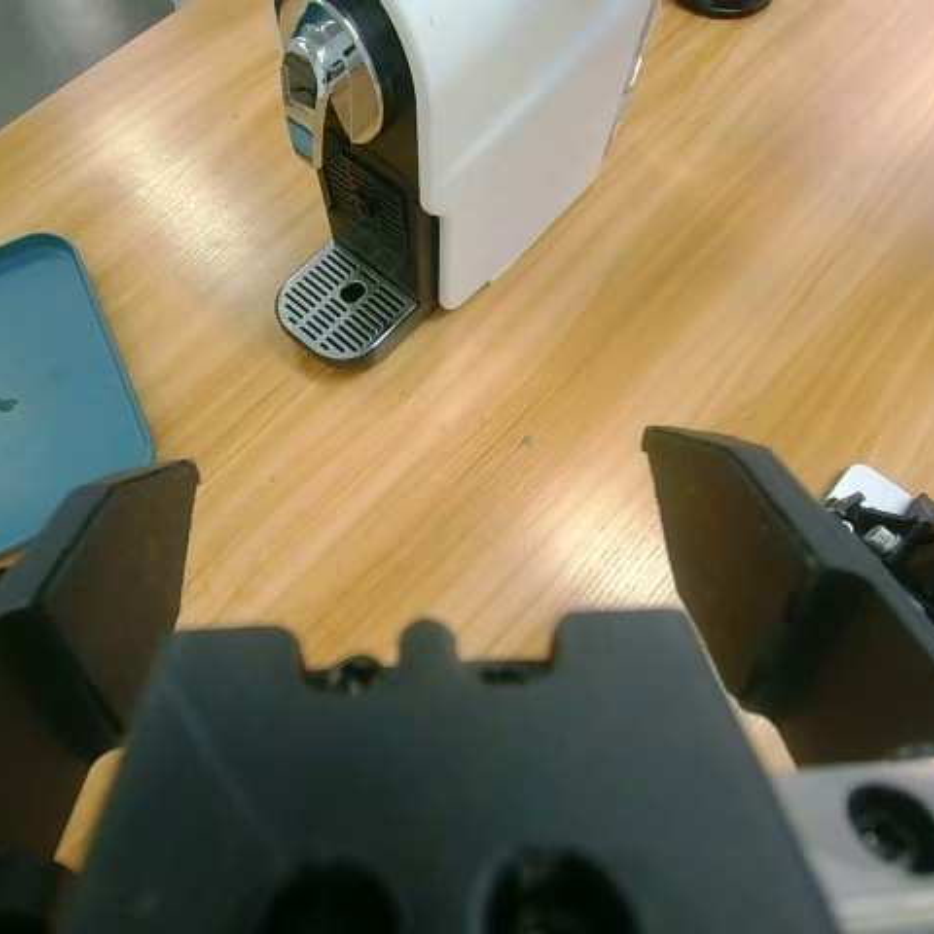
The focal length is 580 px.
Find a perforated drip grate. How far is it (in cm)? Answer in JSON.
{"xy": [341, 310], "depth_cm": 39.7}
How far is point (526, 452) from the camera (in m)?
0.389
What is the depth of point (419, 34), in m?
0.232
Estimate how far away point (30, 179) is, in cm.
47.2
